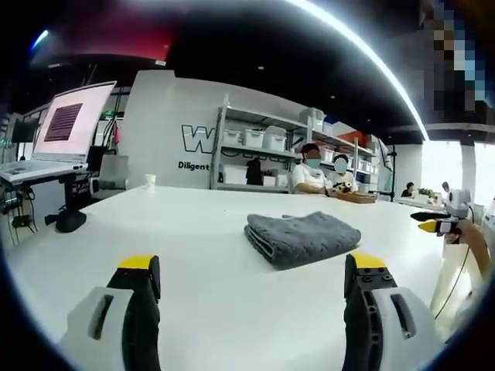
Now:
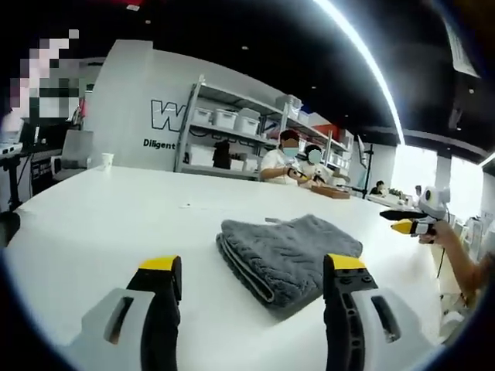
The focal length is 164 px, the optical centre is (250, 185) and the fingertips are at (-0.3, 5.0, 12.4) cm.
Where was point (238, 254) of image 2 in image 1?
[256, 232]
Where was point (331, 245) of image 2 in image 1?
[329, 230]
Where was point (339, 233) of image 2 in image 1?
[340, 223]
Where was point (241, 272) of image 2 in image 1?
[257, 243]
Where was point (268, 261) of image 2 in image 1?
[276, 236]
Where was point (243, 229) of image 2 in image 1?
[262, 219]
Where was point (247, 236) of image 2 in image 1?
[265, 223]
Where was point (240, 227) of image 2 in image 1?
[260, 218]
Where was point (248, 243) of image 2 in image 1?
[264, 226]
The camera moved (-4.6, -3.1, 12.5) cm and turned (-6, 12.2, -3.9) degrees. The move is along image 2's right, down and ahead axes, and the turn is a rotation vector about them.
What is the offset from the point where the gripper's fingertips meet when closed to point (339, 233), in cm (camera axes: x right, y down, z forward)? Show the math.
Same point in image 1: (340, 223)
Lens distortion: large, but it mostly cancels out here
With the camera's turn undone = (340, 223) rotated by (6, -12.2, 3.9) degrees = (296, 207)
Shift in x = 296 - 339 = -43 px
Pixels from centre = 296 - 250 = 46 px
Depth = (focal length * move right - pixels from centre * move ahead) / shift = (164 * (-4.6) - 46 * 12.5) / (-43) = (-754.4 - 575) / (-43) = -1329.4 / (-43) = 30.9 cm
Right of the camera ≈ 19.6 cm
Down from the camera ≈ 10.7 cm
From the fingertips = (right, down, depth) - fingertips = (19.6, 10.7, 30.9) - (-0.3, 5.0, 12.4) = (19.9, 5.7, 18.5) cm
If I closed now, would that point be between the fingertips? no
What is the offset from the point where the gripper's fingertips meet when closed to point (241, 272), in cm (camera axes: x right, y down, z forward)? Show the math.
Same point in image 1: (257, 243)
Lens distortion: too large to triangulate
Estimated depth ≈ 18.9 cm
Right of the camera ≈ -1.1 cm
Down from the camera ≈ 11.2 cm
From the fingertips = (right, down, depth) - fingertips = (-1.1, 11.2, 18.9) - (-0.3, 5.0, 12.4) = (-0.8, 6.2, 6.5) cm
If I closed now, would that point be between the fingertips? no
